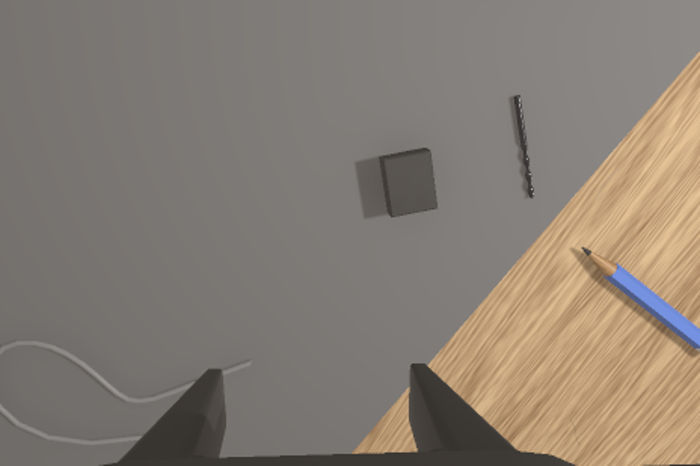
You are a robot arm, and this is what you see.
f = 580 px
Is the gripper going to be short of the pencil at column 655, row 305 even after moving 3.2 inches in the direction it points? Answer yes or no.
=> Yes
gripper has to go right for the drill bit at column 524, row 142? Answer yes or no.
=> Yes
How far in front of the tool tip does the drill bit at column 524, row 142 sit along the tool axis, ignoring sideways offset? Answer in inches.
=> ~8.0 inches
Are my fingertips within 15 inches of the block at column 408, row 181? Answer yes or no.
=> Yes
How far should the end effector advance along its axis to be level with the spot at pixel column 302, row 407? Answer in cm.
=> ~20.4 centimeters
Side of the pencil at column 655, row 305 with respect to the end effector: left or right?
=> Right
